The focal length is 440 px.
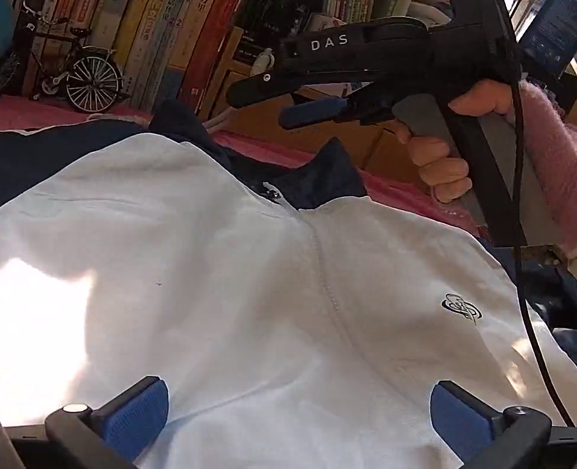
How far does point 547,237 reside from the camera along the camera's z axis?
24.8cm

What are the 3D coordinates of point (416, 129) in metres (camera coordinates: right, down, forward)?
(0.080, -0.067, 0.265)

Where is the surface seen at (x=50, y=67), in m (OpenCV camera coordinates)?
(-0.232, -0.169, 0.365)

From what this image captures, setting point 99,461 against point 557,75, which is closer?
point 99,461

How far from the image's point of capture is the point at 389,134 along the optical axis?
0.589 m

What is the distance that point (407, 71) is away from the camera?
0.243 metres

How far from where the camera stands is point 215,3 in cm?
42.1

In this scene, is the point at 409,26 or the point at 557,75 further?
the point at 557,75

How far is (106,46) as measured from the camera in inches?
16.10

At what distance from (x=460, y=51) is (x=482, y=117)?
0.044m

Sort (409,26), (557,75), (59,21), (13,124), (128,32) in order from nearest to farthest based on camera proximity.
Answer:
(409,26)
(13,124)
(59,21)
(128,32)
(557,75)

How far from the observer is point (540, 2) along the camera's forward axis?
63.3 cm

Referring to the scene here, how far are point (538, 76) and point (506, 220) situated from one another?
0.584 meters

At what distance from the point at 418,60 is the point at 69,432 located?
24.5cm

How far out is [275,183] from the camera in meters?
0.384

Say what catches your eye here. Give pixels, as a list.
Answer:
- small dark emblem (461, 308)
- jacket (209, 277)

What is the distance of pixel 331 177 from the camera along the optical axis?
40.3 cm

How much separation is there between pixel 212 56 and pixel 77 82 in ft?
0.472
